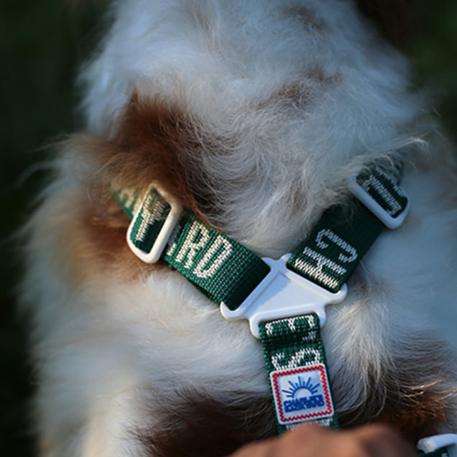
Camera distance of the white plastic buckle @ (282, 297)? In cm, please. Just the number.
42.7
depth of the spot at (238, 124)
In cm, please. Just the number.
44.5
How far apart, point to point, are the white plastic buckle @ (282, 297) and the harness logo label @ (301, 394)? In cm, please. Just the number.
4.1
